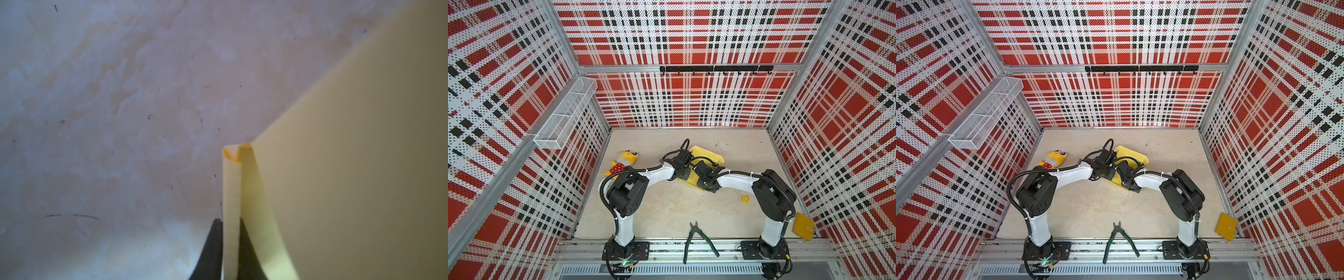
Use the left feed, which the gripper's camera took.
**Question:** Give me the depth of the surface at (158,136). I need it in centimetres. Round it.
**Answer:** 13

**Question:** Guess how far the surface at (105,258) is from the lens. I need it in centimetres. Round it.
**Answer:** 13

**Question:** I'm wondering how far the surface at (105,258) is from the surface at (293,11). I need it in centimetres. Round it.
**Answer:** 24

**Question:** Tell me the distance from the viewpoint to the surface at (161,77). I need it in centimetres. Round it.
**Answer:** 13

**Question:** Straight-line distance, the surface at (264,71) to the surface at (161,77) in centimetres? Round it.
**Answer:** 8

